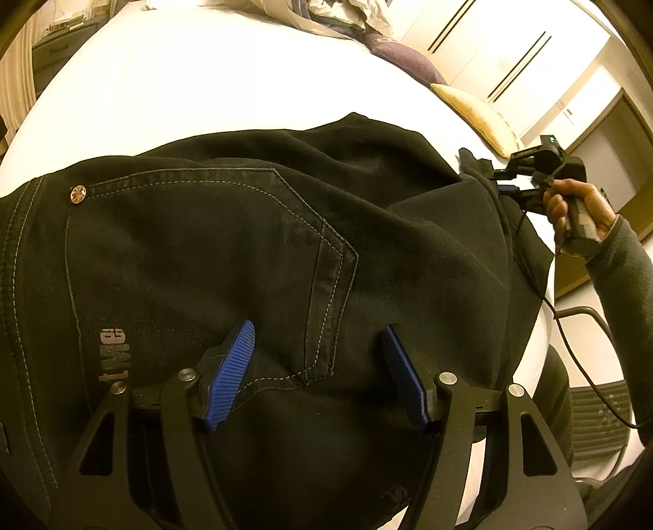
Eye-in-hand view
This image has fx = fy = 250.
**Question:** Point to a back pocket, then give the depth in centimetres. Answer "absent" if you can't see it.
**Answer:** [229, 261], 11.6 centimeters

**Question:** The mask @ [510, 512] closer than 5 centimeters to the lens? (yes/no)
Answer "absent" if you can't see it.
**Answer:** absent

**Question:** What's the depth of the spot at [285, 189] in this frame in centimetres?
**Answer:** 13.5 centimeters

**Question:** The spot at [409, 295] from the spot at [337, 278], distance in centimetres?
**Answer:** 4.1 centimeters

